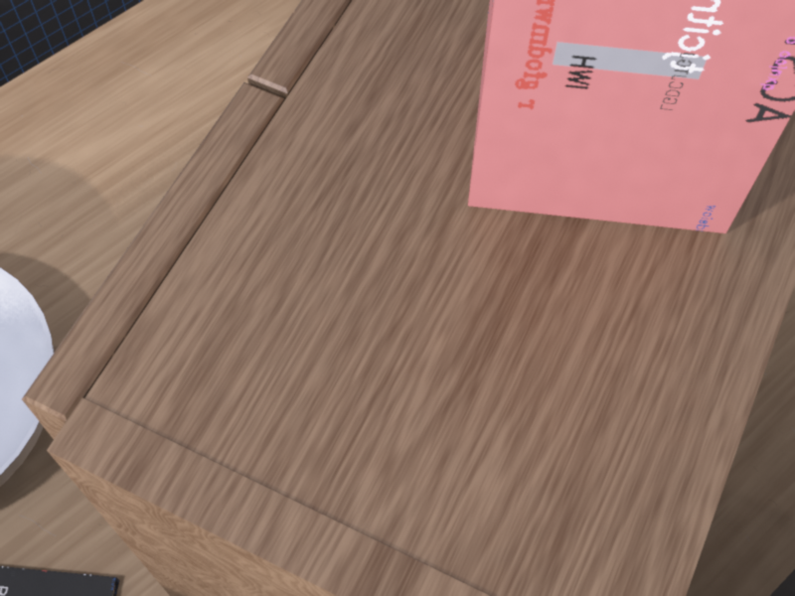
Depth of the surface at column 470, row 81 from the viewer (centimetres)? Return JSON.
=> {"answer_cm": 32.0}
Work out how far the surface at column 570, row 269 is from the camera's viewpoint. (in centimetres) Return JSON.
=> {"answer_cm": 29.0}
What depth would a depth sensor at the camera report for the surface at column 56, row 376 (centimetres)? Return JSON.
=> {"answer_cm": 27.4}
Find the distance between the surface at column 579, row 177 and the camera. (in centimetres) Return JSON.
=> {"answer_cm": 28.0}
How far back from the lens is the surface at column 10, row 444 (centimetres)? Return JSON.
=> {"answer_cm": 72.7}
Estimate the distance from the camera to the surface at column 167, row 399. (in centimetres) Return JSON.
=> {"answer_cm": 27.1}
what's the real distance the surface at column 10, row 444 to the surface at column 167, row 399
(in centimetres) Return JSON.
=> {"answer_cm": 50.6}
